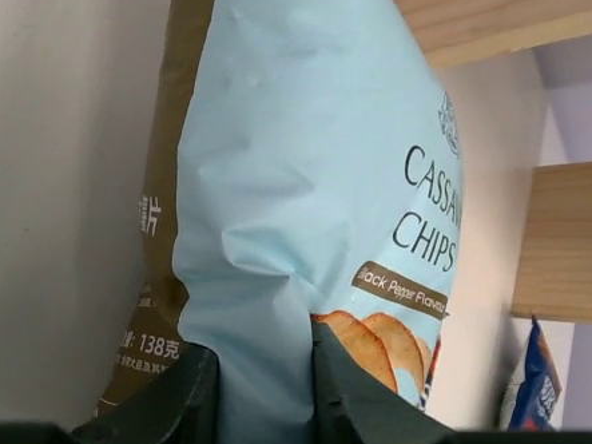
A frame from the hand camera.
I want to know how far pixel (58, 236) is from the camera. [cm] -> around 17.9 cm
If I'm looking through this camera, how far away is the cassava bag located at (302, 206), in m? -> around 0.122 m
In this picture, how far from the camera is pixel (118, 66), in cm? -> around 20.2 cm
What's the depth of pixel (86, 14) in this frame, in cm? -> around 19.2 cm
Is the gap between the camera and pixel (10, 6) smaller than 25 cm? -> yes
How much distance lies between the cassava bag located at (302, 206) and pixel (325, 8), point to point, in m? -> around 0.048 m
